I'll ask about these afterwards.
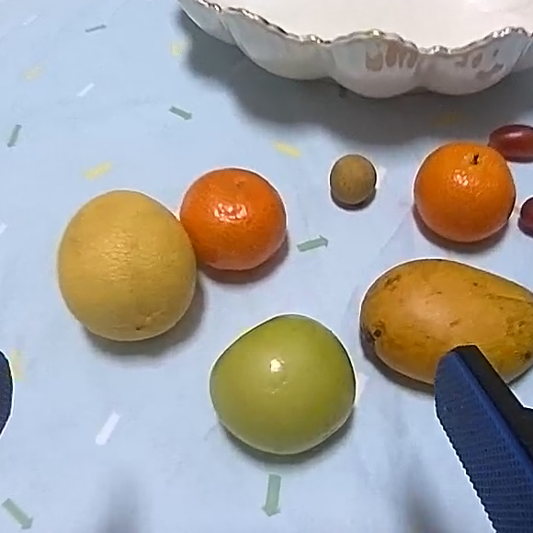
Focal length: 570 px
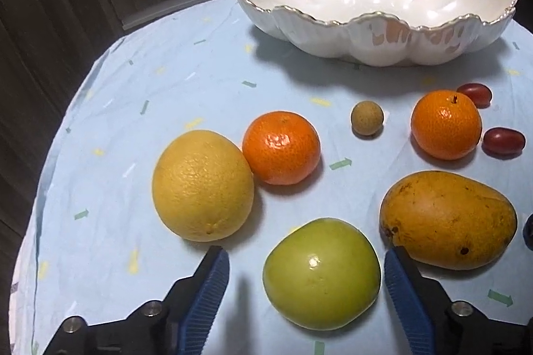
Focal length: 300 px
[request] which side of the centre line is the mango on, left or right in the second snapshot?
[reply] Right
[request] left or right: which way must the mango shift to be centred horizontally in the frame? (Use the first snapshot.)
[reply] Left
